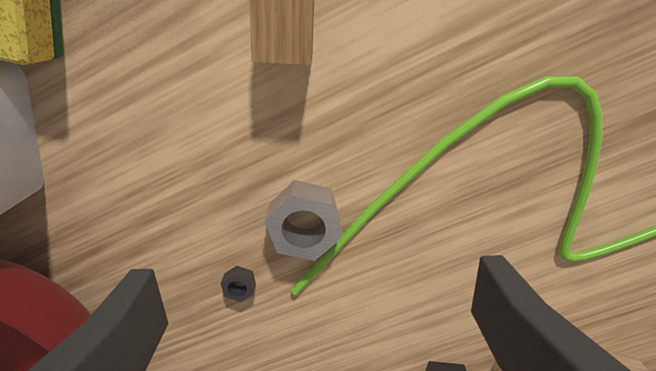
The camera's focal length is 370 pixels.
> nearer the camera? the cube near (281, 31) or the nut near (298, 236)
the cube
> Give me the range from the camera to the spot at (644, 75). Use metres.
0.193 m
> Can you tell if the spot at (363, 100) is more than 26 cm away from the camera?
no
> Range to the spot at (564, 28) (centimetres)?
18.3 cm
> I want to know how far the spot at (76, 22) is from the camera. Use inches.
7.1 in
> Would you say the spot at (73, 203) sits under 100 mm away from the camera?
no
